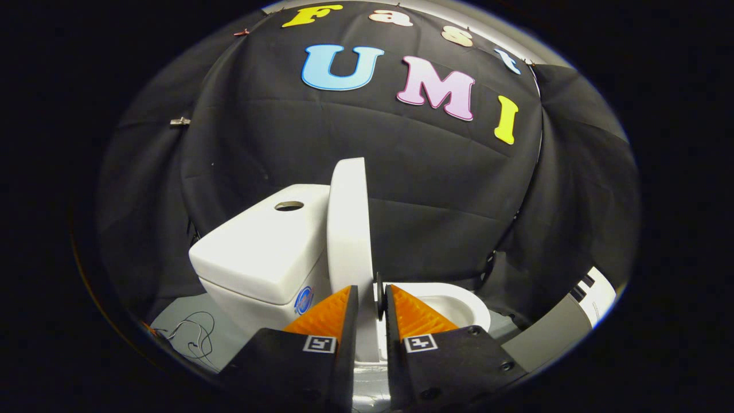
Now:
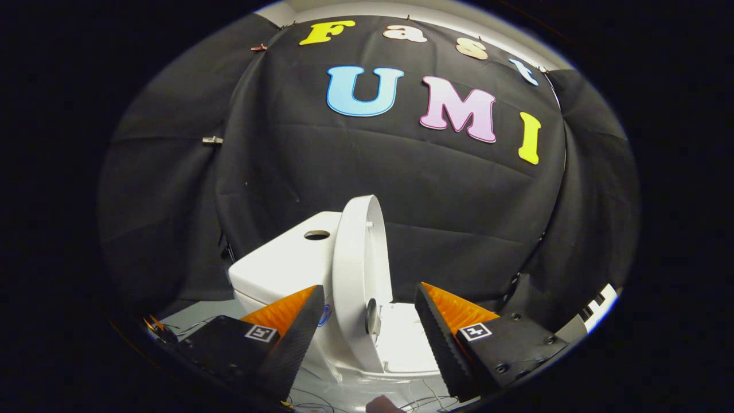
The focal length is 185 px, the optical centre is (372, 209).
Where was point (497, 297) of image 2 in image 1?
[474, 275]
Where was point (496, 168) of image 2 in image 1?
[472, 145]
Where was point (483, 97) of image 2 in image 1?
[462, 79]
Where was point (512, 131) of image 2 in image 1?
[490, 112]
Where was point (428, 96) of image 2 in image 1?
[407, 74]
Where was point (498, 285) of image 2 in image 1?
[475, 263]
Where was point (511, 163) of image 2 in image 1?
[487, 142]
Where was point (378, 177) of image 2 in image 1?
[351, 150]
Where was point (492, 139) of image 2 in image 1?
[469, 117]
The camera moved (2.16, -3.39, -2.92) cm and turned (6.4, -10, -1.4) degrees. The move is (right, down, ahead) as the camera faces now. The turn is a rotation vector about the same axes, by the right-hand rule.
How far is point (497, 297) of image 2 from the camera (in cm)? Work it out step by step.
In image 1: (474, 275)
Lens distortion: too large to triangulate
Depth by eye: about 93.3 cm
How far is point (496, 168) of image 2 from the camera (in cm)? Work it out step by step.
In image 1: (472, 145)
Lens distortion: too large to triangulate
Depth by eye: about 69.4 cm
